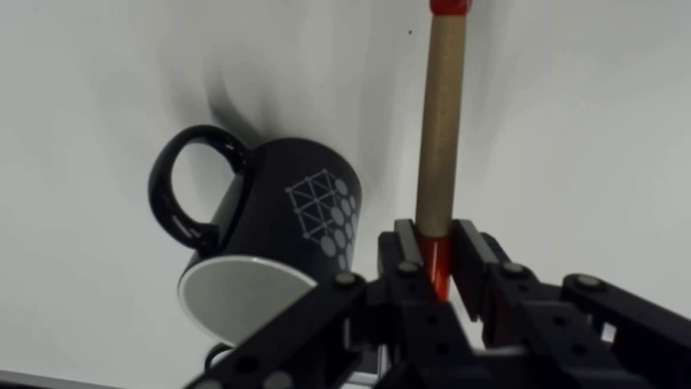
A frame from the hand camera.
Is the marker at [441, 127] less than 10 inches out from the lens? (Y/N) Y.
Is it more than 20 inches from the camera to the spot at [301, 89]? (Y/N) N.
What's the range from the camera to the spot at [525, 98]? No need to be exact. Roughly 9 inches.
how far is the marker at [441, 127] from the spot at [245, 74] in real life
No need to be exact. Roughly 5 inches.
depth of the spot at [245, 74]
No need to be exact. Roughly 9 inches.
